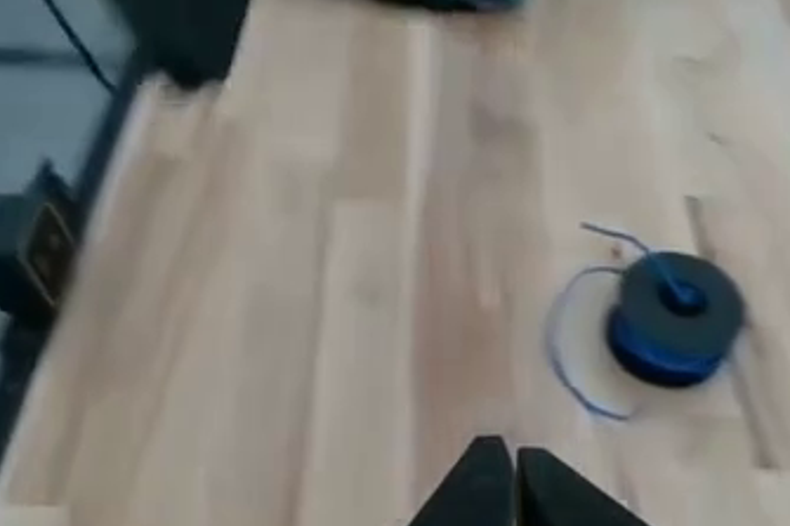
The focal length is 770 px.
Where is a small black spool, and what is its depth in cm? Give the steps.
Position in the image: (670, 319)
Edge pixels: (652, 383), (696, 259)
Apparent size = √((696 - 652)² + (383 - 259)²) = 132 px
Real size ≈ 7.3 cm
Depth = focal length × real size / apparent size = 770 × 7.3 / 132 = 42.6 cm
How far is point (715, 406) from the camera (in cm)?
40.0
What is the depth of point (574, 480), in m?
0.090
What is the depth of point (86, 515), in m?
0.344
